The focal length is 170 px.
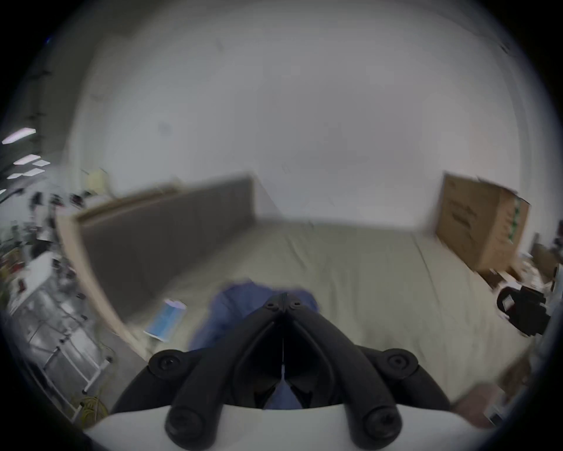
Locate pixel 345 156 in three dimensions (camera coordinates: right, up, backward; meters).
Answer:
(0.434, 0.476, -1.021)

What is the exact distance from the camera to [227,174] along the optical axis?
1307 millimetres

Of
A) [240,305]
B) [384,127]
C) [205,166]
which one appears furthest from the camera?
[205,166]

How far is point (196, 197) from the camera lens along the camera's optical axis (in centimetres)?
66.1

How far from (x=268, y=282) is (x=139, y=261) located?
460mm

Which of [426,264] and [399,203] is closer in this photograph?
[426,264]

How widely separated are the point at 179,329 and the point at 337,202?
1154mm

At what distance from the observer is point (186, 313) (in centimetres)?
42.3

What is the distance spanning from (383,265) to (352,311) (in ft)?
1.023

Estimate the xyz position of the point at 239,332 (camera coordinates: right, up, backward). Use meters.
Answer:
(-0.020, -0.050, -0.067)

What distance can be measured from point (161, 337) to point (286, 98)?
1442 mm

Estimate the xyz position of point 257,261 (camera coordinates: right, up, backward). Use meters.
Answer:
(-0.108, -0.153, -0.708)

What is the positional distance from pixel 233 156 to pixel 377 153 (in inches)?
42.59

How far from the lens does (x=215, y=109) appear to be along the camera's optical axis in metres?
1.122

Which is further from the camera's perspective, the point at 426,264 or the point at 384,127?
the point at 384,127

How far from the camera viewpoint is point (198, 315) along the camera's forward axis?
16.57 inches

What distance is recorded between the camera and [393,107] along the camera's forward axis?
0.779m

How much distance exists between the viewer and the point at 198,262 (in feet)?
2.263

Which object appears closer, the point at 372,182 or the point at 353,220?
the point at 372,182

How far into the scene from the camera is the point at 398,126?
2.709 ft

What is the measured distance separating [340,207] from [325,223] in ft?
0.595

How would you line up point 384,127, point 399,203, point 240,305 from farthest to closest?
point 399,203, point 384,127, point 240,305

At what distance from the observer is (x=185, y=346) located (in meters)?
0.316
